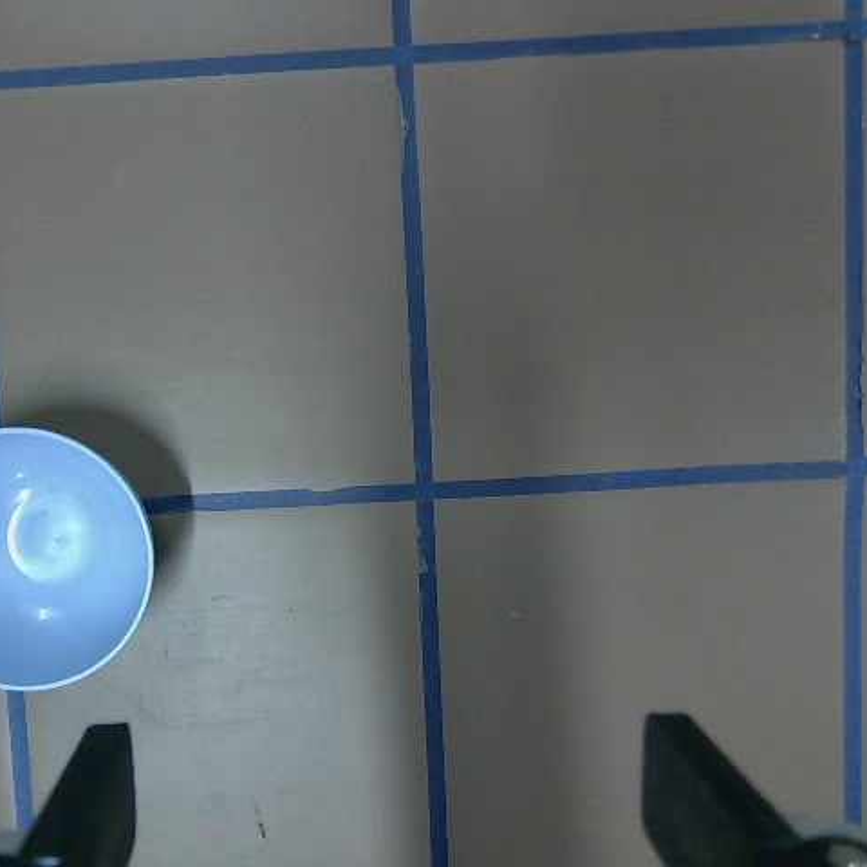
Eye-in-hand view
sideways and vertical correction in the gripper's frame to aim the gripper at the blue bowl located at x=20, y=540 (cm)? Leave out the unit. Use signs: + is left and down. [+18.2, +3.6]
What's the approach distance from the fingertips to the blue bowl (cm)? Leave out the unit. 30.8
